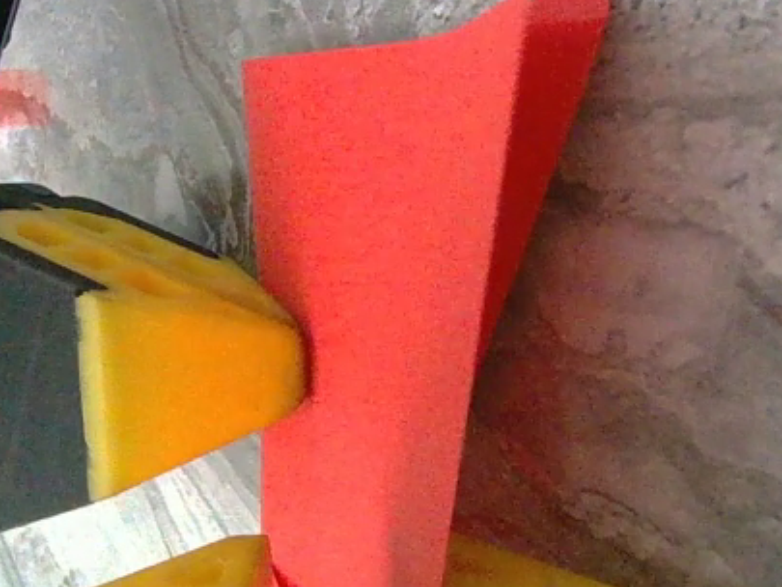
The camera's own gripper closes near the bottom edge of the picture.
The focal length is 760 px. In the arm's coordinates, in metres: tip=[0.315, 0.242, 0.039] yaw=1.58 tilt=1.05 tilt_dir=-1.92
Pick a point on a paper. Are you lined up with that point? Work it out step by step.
Paper: pixel (400, 159)
Going straight down, the gripper lands at: (480, 519)
Gap right in the picture ≈ -0.008 m
Gap up in the picture ≈ 0.050 m
Picture right, in the arm's axes = (cos(yaw), sin(yaw)) = (cos(1.58), sin(1.58)) = (-0.009, 1.000)
Picture up, in the arm's axes = (-sin(yaw), cos(yaw)) = (-1.000, -0.009)
Move = gap right · picture right + gap up · picture up = -0.008 · (-0.009, 1.000) + 0.050 · (-1.000, -0.009) = (-0.050, -0.008) m
New position = tip + move = (0.315, 0.242) + (-0.050, -0.008) = (0.265, 0.234) m
Distance to move = √((-0.050)² + (-0.008)²) = 0.051 m
Lined up (within 0.02 m)? 0.051 ≥ 0.02, so no
